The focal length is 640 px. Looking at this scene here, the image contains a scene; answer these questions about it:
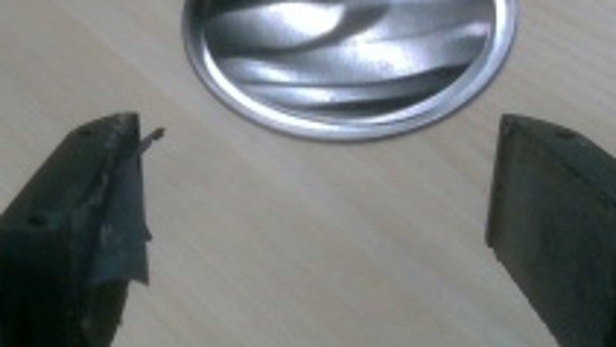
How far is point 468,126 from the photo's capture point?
0.261 metres

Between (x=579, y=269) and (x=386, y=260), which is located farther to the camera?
(x=386, y=260)

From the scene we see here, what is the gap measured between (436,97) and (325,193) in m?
0.062

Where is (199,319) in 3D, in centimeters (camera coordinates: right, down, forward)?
(-3.9, 5.1, 22.8)

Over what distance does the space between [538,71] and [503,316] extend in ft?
0.351

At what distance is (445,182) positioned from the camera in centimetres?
25.0

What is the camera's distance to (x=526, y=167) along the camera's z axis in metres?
0.094

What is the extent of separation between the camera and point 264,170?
0.835 ft

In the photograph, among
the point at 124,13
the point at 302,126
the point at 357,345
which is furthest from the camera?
the point at 124,13

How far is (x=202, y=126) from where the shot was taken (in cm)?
26.4

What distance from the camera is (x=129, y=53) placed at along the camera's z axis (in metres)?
0.284

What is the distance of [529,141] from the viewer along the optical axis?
3.63 inches

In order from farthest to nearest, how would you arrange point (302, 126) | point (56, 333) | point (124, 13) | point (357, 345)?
1. point (124, 13)
2. point (302, 126)
3. point (357, 345)
4. point (56, 333)

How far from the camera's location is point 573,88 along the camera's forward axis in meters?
0.267

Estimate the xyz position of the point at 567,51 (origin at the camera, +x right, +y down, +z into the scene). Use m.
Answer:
(0.111, -0.053, 0.277)

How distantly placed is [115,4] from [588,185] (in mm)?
268

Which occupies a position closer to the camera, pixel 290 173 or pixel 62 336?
pixel 62 336

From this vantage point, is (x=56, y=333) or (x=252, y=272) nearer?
(x=56, y=333)

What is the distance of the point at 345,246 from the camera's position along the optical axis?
239 millimetres

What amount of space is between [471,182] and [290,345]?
3.63 inches

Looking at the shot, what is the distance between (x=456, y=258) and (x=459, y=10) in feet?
0.368

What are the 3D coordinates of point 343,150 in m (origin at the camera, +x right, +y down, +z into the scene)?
(0.014, -0.010, 0.258)
